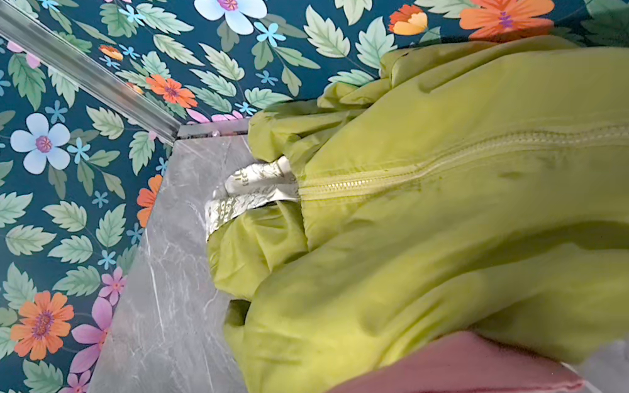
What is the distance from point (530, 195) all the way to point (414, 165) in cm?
9.0

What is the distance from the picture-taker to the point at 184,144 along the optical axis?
728 mm

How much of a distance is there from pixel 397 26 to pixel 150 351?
1.655ft

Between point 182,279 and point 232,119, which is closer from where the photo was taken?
point 182,279

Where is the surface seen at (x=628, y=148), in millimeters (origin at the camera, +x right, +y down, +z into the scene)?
(180, -26, 265)

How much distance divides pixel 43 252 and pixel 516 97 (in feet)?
2.25

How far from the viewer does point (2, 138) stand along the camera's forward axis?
59.6 centimetres

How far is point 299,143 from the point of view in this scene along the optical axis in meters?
0.46

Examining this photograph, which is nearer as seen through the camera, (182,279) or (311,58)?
(311,58)

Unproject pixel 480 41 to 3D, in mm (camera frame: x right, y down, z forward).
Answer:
(148, -131, 407)

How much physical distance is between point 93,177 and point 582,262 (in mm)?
710

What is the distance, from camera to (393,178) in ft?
1.16

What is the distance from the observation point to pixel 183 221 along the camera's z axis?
2.131 feet

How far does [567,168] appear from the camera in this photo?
10.82 inches

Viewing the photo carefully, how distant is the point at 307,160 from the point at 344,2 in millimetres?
145

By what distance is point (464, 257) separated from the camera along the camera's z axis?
261 millimetres

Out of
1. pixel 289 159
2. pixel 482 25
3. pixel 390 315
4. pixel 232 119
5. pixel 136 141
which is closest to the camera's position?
pixel 390 315

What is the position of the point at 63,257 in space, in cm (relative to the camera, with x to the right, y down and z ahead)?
(-42.3, 9.6, 67.2)

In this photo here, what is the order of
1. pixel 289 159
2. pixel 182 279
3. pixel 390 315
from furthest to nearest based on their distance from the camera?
pixel 182 279 > pixel 289 159 > pixel 390 315

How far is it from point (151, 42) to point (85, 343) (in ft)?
1.63

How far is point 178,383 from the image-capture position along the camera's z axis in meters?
0.53

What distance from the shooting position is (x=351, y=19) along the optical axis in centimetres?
43.2

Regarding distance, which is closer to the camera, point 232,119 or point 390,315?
point 390,315
